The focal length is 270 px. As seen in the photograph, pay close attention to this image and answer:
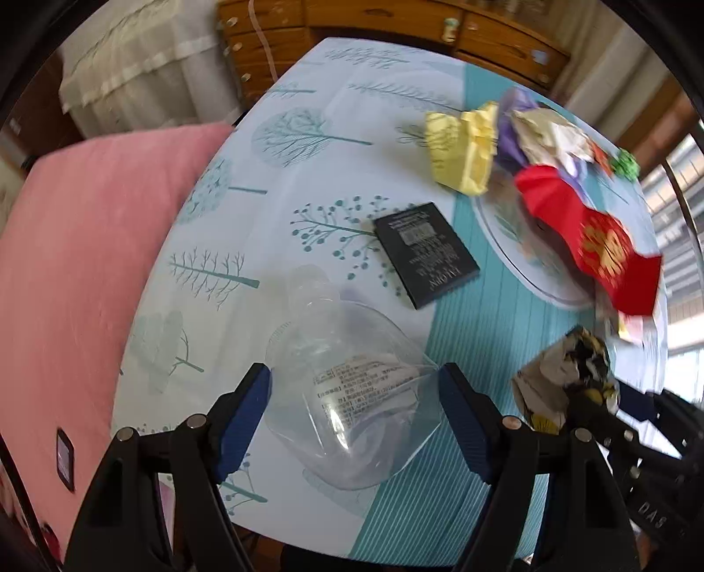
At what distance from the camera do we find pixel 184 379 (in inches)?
6.82

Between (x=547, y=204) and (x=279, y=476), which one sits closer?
(x=279, y=476)

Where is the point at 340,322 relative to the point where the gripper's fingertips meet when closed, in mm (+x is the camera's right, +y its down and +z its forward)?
(-5, -22, 7)

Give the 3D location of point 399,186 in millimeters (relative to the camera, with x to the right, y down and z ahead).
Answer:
(41, -96, 218)

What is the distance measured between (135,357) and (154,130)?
58.2cm

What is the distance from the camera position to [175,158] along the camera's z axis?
368 mm

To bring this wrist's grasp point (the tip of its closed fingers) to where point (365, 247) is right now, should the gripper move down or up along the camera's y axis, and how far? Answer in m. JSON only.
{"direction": "up", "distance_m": 0.072}

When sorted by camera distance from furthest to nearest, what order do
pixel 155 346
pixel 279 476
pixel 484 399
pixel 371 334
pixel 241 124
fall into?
pixel 241 124, pixel 155 346, pixel 279 476, pixel 371 334, pixel 484 399

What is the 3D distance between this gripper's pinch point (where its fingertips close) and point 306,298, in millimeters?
73

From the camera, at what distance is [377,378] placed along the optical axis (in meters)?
0.119

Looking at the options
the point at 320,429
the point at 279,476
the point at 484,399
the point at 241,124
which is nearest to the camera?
the point at 484,399

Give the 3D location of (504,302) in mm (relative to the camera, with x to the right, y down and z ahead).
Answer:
(122, 4, 193)

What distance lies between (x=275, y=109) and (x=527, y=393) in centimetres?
36.0

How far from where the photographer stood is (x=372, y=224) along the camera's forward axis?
0.680 feet

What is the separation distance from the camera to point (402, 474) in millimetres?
161

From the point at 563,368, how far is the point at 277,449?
0.647ft

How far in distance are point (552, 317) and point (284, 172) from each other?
0.272 m

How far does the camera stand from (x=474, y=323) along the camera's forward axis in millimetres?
189

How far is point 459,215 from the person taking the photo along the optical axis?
0.212 metres

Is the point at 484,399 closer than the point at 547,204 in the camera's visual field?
Yes

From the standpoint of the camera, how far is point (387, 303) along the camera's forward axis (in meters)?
0.192

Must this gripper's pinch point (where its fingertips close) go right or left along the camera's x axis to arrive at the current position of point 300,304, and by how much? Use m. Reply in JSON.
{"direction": "left", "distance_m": 0.035}

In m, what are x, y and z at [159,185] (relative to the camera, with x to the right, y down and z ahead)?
(-0.335, -0.198, 0.358)

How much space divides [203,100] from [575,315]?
1346mm

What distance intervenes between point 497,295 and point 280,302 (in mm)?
167

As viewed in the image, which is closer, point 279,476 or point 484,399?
point 484,399

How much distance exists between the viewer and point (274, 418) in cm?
12.1
